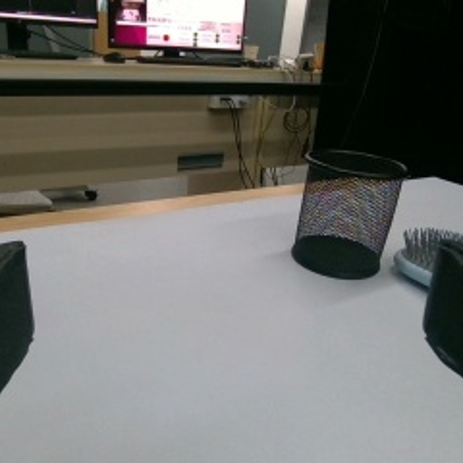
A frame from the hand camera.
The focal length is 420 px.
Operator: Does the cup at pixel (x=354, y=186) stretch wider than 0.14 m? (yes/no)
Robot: No.
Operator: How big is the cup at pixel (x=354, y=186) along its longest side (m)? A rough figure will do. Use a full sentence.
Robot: At full length, the cup at pixel (x=354, y=186) measures close to 0.12 m.
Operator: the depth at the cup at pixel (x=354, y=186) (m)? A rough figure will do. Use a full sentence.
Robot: The camera sees the cup at pixel (x=354, y=186) at a depth of 0.34 m.
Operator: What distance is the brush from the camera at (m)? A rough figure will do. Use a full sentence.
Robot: The range from the camera to the brush is 0.39 m.
